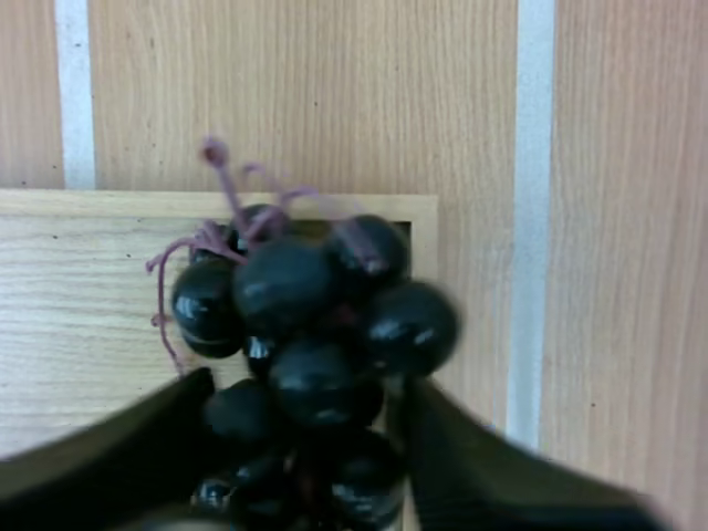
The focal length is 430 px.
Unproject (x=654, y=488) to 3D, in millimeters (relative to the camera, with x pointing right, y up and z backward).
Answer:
(106, -79, -153)

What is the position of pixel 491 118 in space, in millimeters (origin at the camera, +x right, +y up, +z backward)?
(45, 51, -144)

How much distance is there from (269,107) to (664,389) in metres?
0.170

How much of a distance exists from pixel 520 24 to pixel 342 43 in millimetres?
59

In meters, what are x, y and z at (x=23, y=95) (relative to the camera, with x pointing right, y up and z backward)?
(-0.122, 0.063, -0.156)

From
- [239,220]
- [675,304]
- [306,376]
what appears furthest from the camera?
[675,304]

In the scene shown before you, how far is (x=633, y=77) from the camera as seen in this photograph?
0.140 m

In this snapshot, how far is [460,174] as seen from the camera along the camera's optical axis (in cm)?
14.7

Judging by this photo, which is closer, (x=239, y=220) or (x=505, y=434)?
(x=239, y=220)

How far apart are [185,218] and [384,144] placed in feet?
0.238

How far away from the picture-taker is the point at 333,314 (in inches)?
4.23

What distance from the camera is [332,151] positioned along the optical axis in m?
0.150

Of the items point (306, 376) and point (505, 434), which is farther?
point (505, 434)

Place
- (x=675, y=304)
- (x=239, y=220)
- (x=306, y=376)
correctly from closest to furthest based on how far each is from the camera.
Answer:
(x=306, y=376) → (x=239, y=220) → (x=675, y=304)

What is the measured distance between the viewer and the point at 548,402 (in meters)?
0.153

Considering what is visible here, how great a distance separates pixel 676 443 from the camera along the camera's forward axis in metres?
0.151

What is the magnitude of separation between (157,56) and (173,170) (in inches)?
1.58

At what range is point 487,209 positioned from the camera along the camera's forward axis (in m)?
0.148

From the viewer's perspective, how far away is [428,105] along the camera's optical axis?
14.6 centimetres

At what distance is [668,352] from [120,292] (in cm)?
19.3

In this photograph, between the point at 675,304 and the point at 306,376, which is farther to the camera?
the point at 675,304

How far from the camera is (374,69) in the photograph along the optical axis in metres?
0.146

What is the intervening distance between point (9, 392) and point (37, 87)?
0.113 meters
